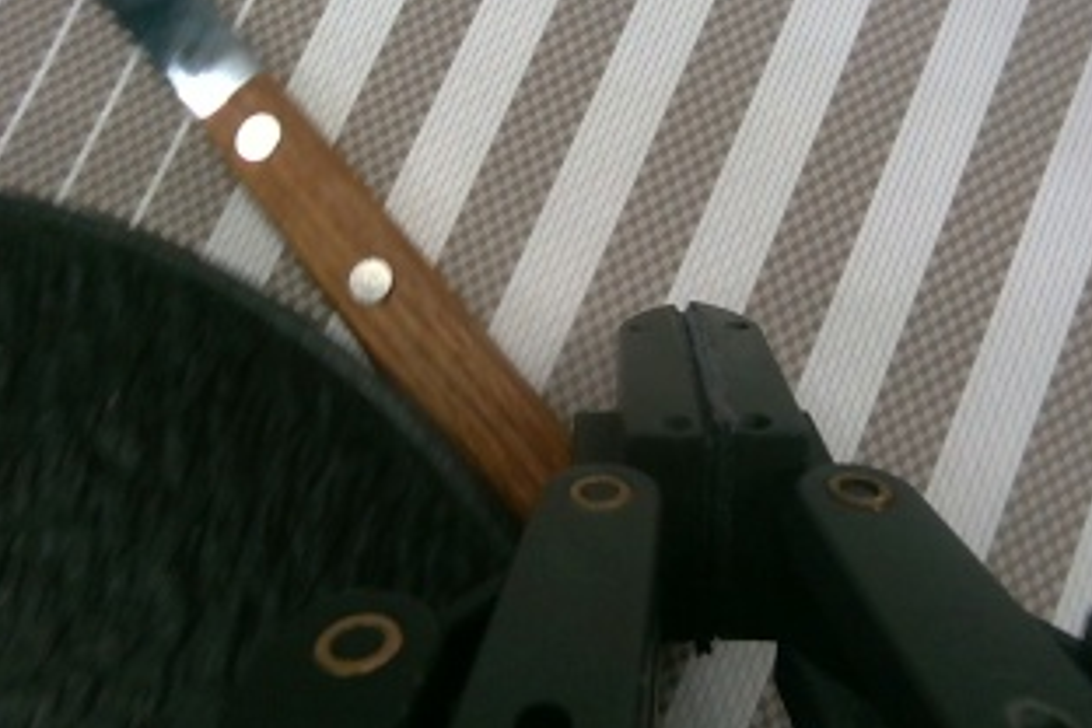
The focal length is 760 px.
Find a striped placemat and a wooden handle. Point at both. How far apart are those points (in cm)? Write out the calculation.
Striped placemat: at (929, 131), depth ≈ 11.5 cm
Wooden handle: at (418, 334), depth ≈ 10.7 cm
Gap in the image plane ≈ 8.2 cm
Depth gap = 11.5 - 10.7 = 0.8 cm
Straight-line distance = √(gap in the image plane² + depth gap²) = √(8.2² + 0.8²) = 8.2 cm
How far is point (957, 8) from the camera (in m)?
0.118
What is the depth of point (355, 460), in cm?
9.0
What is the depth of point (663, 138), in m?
0.116
